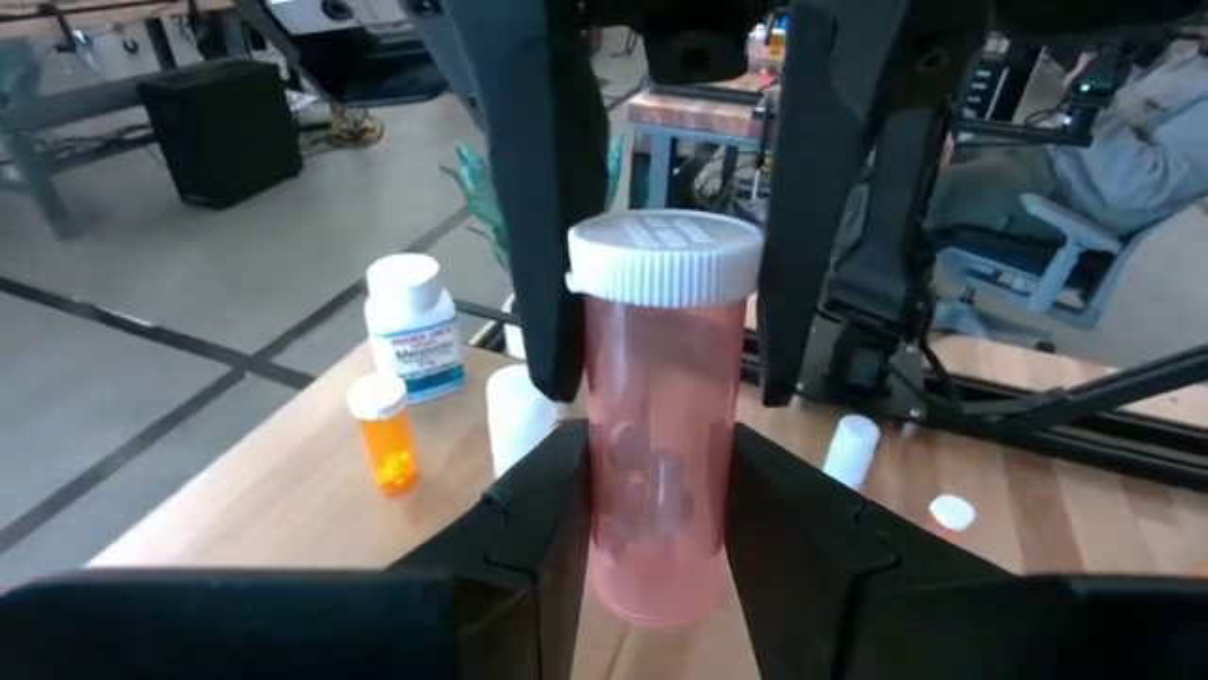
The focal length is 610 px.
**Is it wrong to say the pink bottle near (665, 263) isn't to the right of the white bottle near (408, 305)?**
yes

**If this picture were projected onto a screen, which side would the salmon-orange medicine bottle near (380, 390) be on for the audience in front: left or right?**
left

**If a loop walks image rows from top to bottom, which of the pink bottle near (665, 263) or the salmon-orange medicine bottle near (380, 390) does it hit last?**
the salmon-orange medicine bottle

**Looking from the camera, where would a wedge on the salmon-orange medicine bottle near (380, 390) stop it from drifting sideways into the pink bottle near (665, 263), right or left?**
right

